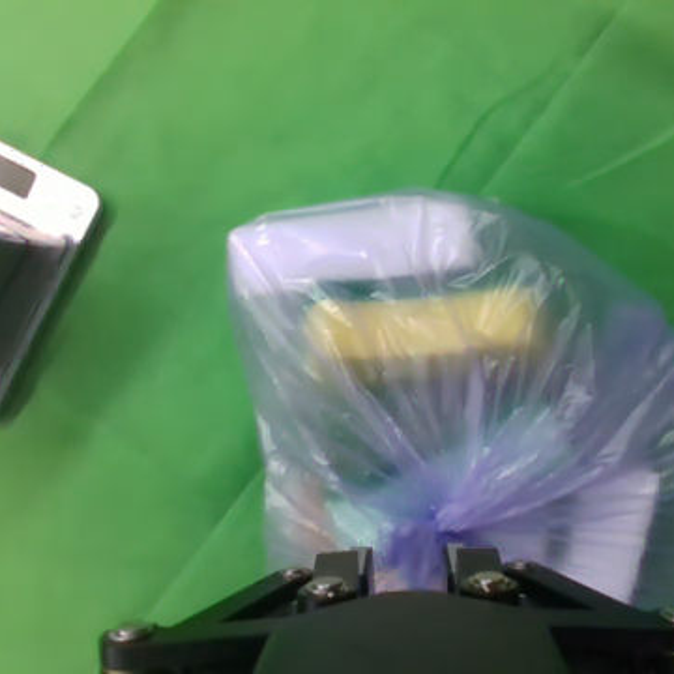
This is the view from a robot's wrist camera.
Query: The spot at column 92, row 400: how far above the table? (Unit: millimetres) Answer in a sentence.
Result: Its height is 0 millimetres.
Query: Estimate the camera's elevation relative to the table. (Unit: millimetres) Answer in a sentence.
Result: It's 412 millimetres up.
